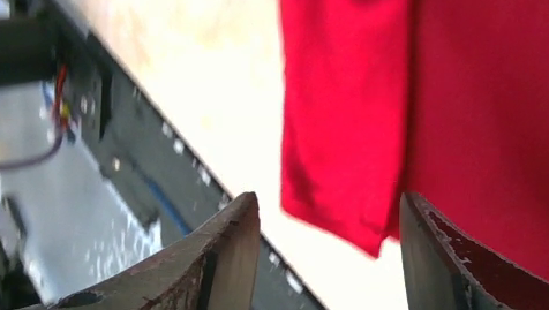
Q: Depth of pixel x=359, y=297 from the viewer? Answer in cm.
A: Roughly 24.6 centimetres.
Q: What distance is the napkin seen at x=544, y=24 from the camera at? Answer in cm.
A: I'd estimate 13.7 centimetres.
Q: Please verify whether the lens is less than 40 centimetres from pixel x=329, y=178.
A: Yep.
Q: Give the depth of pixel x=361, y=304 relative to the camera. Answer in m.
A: It's roughly 0.246 metres from the lens.
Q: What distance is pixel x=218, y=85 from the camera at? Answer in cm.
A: Maybe 29.4 centimetres.
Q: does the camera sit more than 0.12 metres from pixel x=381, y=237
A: Yep.
